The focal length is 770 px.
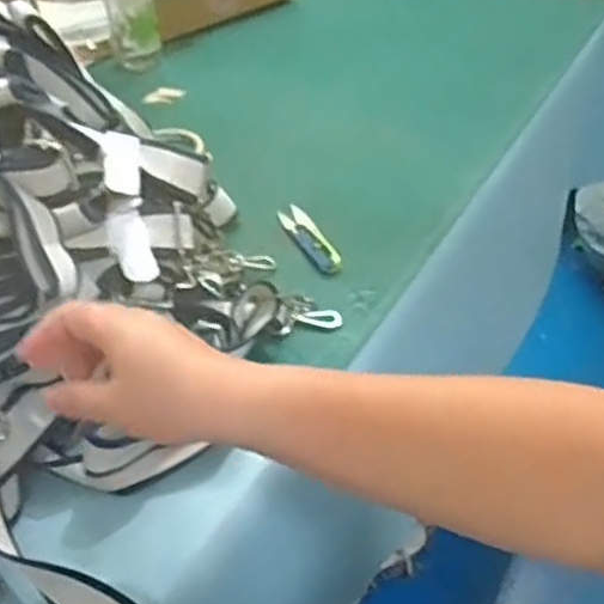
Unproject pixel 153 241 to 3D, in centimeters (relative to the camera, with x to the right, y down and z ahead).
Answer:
(-11.1, -4.2, 59.9)

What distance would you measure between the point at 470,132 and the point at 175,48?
431 millimetres

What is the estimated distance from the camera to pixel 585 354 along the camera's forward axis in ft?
5.47

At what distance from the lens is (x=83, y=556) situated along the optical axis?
19.13 inches

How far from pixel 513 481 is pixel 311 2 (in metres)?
0.97

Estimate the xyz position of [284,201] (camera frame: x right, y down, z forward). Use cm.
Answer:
(-2.0, -11.1, 93.3)

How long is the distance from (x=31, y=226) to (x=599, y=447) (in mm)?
374

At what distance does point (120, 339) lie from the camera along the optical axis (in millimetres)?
401

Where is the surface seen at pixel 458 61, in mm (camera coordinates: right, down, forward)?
(212, -312, 1087)

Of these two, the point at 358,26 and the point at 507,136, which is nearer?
the point at 507,136

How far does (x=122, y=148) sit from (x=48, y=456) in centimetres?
23.7

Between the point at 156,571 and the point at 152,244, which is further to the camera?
the point at 152,244

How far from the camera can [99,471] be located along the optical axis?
1.718 feet

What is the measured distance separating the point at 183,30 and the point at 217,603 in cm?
82.7

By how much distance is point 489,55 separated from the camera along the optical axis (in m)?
1.09

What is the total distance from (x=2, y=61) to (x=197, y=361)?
0.36 meters

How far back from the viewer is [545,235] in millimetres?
1033

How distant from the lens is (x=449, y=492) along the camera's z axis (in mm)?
365

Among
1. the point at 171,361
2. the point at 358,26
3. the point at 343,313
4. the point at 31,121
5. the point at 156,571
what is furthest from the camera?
the point at 358,26

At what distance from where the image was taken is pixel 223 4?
1.13 meters

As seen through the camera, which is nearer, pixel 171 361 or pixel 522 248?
pixel 171 361

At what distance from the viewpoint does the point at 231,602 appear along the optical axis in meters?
0.52

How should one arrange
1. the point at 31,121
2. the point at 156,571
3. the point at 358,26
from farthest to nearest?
the point at 358,26 → the point at 31,121 → the point at 156,571
